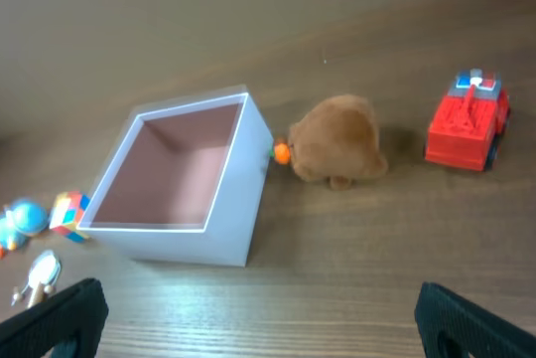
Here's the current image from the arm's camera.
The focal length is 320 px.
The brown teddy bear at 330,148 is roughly 11.8 centimeters across.
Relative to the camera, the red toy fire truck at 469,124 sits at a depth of 27.7 centimeters.
